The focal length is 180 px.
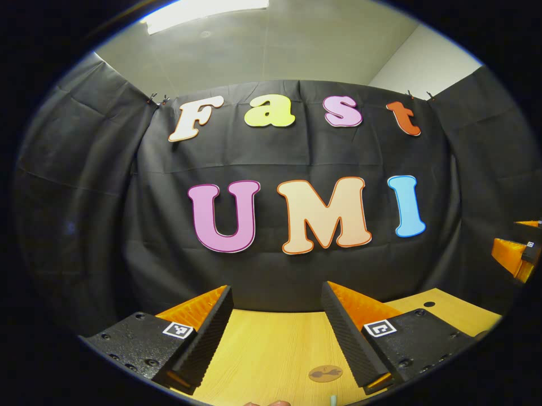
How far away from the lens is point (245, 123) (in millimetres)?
764

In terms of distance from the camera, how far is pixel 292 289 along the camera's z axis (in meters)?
0.64

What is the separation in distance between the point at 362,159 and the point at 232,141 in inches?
22.37

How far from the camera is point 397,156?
675mm

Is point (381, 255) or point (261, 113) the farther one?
point (261, 113)

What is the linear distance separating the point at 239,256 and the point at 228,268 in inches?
2.87

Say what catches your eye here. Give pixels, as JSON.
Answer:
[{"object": "wooden counter", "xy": [267, 349]}, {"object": "round brown coaster", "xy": [325, 373]}]

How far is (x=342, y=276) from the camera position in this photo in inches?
24.50

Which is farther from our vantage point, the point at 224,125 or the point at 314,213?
the point at 224,125

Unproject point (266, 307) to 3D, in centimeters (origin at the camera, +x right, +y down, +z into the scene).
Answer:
(-2.5, 49.1, 63.9)

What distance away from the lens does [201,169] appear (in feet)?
2.32

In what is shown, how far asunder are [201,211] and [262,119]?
543mm

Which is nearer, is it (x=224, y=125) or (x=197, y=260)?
(x=197, y=260)

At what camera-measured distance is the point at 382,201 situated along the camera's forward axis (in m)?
0.66

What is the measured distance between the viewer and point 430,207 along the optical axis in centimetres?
62.5

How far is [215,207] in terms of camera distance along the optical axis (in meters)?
0.68

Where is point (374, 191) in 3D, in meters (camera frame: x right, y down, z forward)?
(0.426, -0.057, 0.664)

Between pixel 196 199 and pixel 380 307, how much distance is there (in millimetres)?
706
